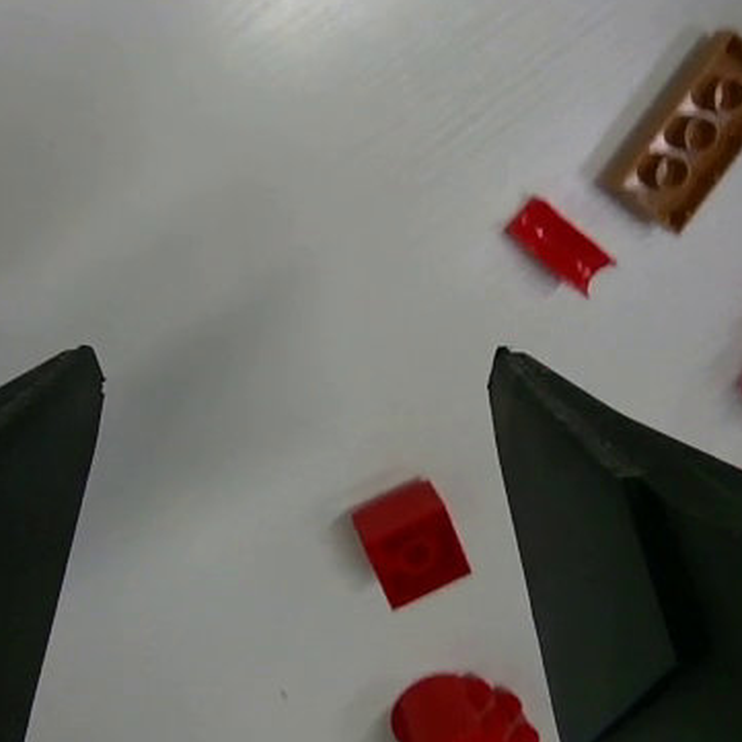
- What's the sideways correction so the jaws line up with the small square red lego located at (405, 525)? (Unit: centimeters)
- Right by 3.3 cm
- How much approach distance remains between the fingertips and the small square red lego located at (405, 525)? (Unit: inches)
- 1.1 in
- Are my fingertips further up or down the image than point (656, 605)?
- Up
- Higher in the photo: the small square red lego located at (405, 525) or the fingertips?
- The fingertips
